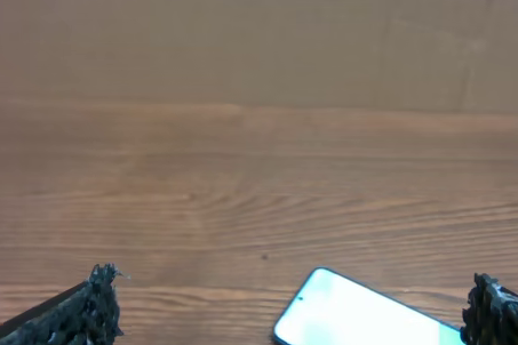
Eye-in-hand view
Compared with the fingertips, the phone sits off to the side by 3.5 cm to the right.
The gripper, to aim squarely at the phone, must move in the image down.
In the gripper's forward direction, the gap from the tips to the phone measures 11.4 cm.
